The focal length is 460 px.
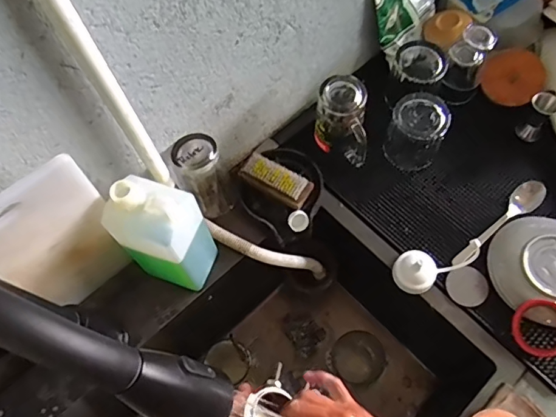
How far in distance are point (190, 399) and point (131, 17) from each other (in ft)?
1.115

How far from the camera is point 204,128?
0.631 meters

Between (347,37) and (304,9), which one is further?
(347,37)

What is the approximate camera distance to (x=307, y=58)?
2.310 ft

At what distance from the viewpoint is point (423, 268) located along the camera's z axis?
63.7 cm

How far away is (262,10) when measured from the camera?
559mm

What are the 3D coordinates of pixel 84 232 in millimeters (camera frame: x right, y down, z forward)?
(-221, 27, 541)

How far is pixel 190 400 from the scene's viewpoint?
1.097 feet

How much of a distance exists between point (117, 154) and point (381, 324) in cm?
54.4

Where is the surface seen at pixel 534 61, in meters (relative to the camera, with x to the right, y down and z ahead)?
(0.429, -0.246, 0.753)

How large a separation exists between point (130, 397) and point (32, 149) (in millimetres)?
280

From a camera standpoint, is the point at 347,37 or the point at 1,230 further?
the point at 347,37

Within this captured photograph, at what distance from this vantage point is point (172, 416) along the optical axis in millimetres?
330

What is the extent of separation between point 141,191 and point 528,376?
1.772 ft

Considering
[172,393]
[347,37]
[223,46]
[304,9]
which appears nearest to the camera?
[172,393]

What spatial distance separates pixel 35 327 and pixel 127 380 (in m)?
0.066

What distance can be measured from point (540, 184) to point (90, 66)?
61.1cm

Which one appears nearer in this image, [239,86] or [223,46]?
[223,46]

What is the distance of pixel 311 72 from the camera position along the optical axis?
737 mm

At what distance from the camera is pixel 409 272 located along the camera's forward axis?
0.631m

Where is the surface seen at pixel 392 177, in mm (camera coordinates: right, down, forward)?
(183, -50, 731)

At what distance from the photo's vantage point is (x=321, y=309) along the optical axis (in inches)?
33.65

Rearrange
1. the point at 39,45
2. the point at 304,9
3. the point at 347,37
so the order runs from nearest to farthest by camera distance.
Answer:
the point at 39,45
the point at 304,9
the point at 347,37
